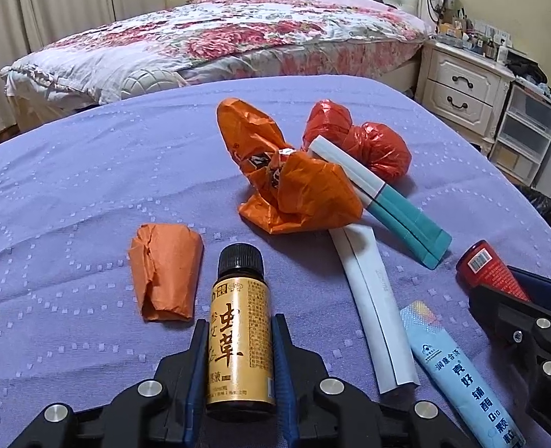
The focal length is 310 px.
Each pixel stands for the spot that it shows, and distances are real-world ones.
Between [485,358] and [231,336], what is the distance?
119 mm

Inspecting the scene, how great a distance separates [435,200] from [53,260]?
0.802 feet

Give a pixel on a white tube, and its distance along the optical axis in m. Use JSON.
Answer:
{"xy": [373, 306], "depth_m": 0.123}

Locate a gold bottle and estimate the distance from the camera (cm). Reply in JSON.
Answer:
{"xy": [239, 347], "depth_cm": 9.5}

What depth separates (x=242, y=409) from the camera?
0.270 ft

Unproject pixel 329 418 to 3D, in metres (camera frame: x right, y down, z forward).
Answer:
(0.015, 0.048, 0.066)

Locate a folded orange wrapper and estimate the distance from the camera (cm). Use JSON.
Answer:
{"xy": [167, 273], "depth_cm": 13.2}

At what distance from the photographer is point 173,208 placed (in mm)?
181

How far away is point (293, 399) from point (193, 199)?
0.463 feet

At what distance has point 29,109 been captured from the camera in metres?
1.21

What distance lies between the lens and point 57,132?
0.28 meters

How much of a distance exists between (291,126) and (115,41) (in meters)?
0.73

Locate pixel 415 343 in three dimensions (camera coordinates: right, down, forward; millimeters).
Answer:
(61, 49, 117)

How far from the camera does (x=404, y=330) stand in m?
0.12

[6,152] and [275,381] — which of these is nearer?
[275,381]

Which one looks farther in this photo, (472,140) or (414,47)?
(472,140)

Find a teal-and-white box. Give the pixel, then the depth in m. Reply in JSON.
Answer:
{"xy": [389, 199], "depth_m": 0.158}

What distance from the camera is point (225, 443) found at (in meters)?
0.09

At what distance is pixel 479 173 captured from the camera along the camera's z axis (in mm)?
221

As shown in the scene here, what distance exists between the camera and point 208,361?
9.6cm

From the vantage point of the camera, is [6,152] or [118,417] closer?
[118,417]

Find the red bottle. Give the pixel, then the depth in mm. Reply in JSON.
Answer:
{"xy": [491, 271], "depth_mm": 128}

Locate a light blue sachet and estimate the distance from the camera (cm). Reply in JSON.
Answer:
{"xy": [460, 383], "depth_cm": 9.9}
